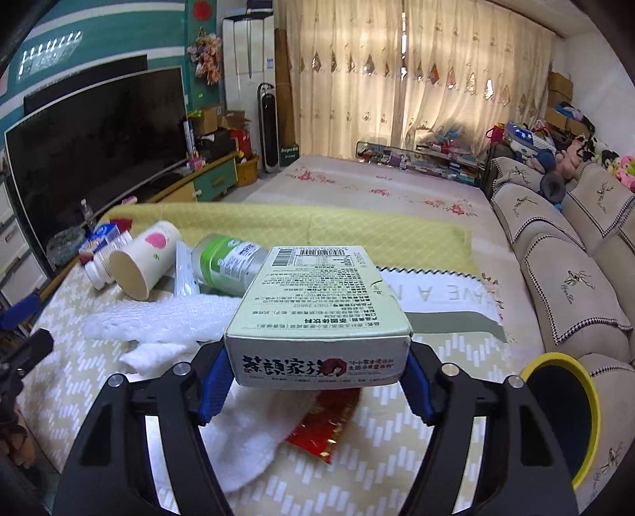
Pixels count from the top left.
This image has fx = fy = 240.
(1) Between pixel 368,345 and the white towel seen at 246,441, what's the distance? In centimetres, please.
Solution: 9.1 centimetres
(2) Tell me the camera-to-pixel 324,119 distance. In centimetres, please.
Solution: 233.3 centimetres
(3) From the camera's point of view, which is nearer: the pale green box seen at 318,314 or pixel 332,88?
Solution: The pale green box seen at 318,314
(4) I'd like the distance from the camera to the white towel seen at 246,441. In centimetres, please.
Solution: 10.3 centimetres
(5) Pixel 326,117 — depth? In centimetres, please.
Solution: 231.9 centimetres
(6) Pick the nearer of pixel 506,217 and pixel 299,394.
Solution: Pixel 299,394
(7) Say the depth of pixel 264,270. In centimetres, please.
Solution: 13.5 centimetres
